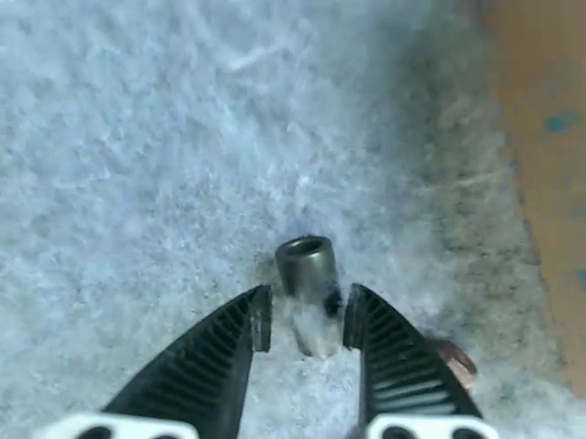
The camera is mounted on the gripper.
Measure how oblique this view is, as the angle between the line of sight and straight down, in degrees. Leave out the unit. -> 15
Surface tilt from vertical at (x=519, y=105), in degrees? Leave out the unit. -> 1
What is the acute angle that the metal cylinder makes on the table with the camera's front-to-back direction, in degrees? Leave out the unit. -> 13
